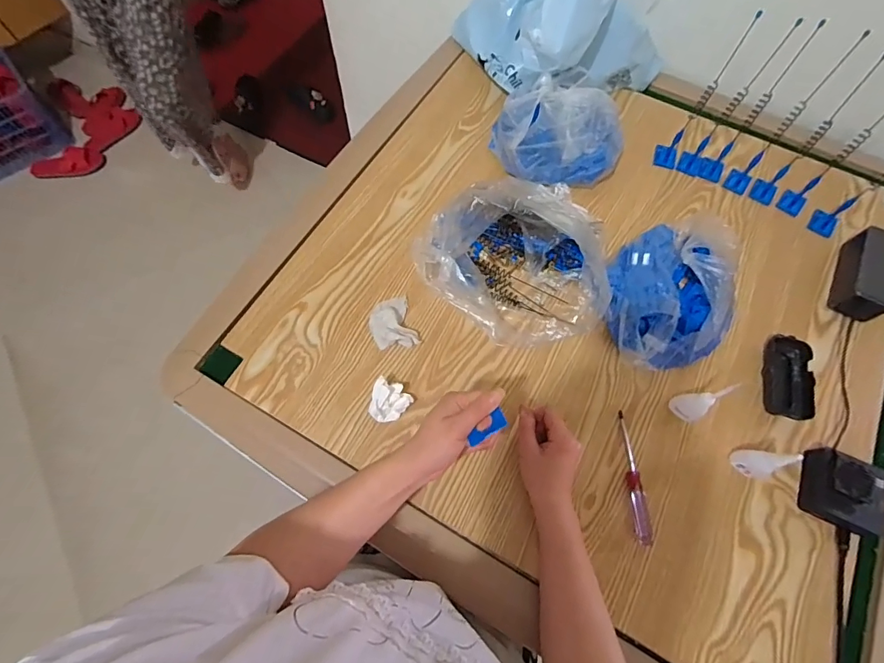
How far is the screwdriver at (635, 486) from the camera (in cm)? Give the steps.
Edge pixels: (622, 411), (645, 546)
Physical span parallel to the image plane: about 16.4 cm
Span in pixels = sqrt((645 - 622)^2 + (546 - 411)^2) = 137 px
Focal length: about 430 px
Distance = focal length * physical span / span in pixels = 430 * 16.4 / 137 = 51.5 cm
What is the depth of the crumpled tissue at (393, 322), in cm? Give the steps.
Edge pixels: (393, 297), (409, 347)
Physical span parallel to the image plane: about 7.0 cm
Span in pixels = sqrt((409 - 393)^2 + (347 - 297)^2) = 52 px
Distance = focal length * physical span / span in pixels = 430 * 7.0 / 52 = 57.9 cm
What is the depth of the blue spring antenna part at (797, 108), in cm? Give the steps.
Edge pixels: (728, 143), (869, 31)
Physical span parallel to the image plane: about 25.2 cm
Span in pixels = sqrt((869 - 728)^2 + (143 - 31)^2) = 180 px
Distance = focal length * physical span / span in pixels = 430 * 25.2 / 180 = 60.2 cm
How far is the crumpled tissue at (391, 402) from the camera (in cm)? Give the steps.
Edge pixels: (402, 383), (371, 417)
Physical span parallel to the image plane: about 5.6 cm
Span in pixels = sqrt((402 - 371)^2 + (417 - 383)^2) = 46 px
Distance = focal length * physical span / span in pixels = 430 * 5.6 / 46 = 52.3 cm
